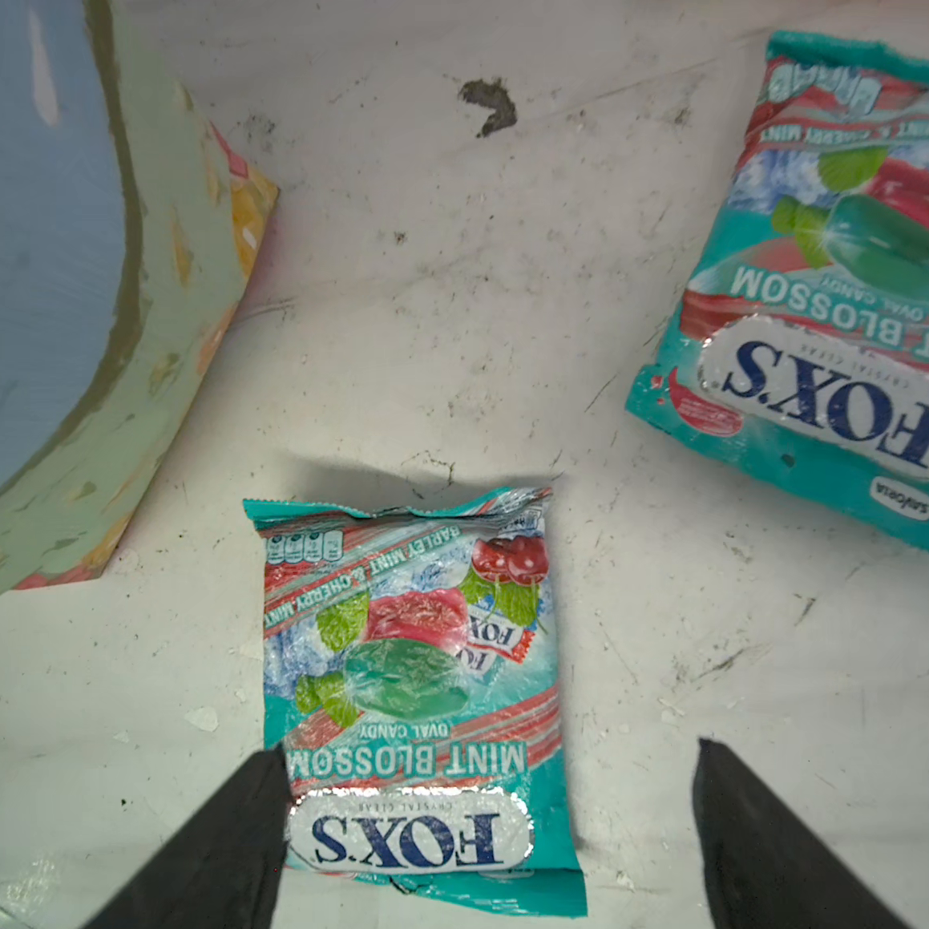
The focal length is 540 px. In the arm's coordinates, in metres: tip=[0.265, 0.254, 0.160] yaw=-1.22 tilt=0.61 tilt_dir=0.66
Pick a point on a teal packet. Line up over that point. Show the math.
Teal packet: at (853, 349)
Going straight down, the gripper lands at: (542, 637)
Offset right in the picture: about 0.113 m
Offset up in the picture: about 0.099 m
Picture right, in the arm's axes = (cos(yaw), sin(yaw)) = (cos(-1.22), sin(-1.22)) = (0.344, -0.939)
Picture up, in the arm's axes = (-sin(yaw), cos(yaw)) = (0.939, 0.344)
Move = offset right * picture right + offset up * picture up = 0.113 * (0.344, -0.939) + 0.099 * (0.939, 0.344) = (0.132, -0.072) m
Goal = tip + move = (0.265, 0.254) + (0.132, -0.072) = (0.397, 0.182) m
Length of the move = sqrt(0.132^2 + (-0.072)^2) = 0.150 m
Lined up to begin with (within 0.02 m)? 0.150 >= 0.02, so no
